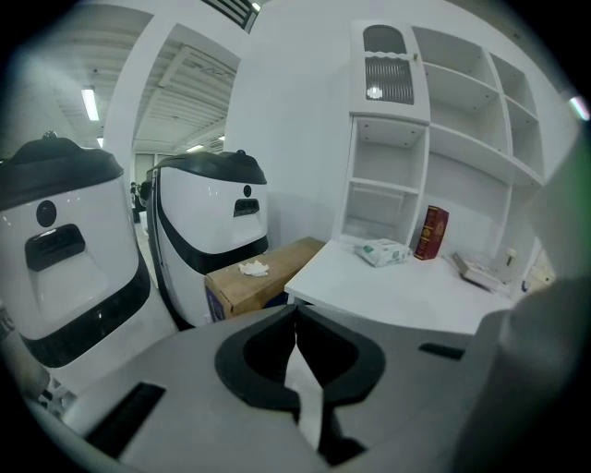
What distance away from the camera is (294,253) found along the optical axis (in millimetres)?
610

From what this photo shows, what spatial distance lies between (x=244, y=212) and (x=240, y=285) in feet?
1.205

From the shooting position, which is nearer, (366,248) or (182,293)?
(366,248)

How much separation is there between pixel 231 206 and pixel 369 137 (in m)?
0.714

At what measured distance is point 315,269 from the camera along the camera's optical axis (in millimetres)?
349

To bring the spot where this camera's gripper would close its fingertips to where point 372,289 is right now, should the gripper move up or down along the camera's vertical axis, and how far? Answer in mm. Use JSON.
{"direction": "down", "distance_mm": 70}

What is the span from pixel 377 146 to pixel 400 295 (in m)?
0.708

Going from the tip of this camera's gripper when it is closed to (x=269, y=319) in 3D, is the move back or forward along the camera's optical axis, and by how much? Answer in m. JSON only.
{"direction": "back", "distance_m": 0.029}

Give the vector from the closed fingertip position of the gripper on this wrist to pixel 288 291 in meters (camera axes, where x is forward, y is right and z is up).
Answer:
(0.160, -0.022, -0.059)

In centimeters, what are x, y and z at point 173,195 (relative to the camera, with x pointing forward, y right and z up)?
(42.5, -47.0, 15.7)

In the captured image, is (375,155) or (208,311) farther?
(375,155)

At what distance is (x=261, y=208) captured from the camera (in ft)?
2.422

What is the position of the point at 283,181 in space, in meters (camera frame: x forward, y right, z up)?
(0.920, -0.084, 0.376)

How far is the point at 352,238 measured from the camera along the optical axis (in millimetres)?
618

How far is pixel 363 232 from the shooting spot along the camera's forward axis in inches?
28.84

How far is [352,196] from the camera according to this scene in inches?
28.42

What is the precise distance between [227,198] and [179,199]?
0.610 feet

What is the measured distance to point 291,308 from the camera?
0.325ft

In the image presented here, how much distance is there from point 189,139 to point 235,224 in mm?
5284

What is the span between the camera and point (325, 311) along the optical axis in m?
0.093

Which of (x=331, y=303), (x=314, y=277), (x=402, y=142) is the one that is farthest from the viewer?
(x=402, y=142)

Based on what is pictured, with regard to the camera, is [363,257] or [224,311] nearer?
[224,311]

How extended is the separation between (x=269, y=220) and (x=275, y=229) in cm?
8.9

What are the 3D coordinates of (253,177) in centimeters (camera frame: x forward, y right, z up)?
(62.7, -20.1, 28.0)

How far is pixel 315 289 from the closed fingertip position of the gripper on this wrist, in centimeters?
17.6

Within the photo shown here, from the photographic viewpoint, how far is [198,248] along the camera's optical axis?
47.8 cm

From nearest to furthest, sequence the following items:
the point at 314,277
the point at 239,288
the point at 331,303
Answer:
the point at 331,303, the point at 314,277, the point at 239,288
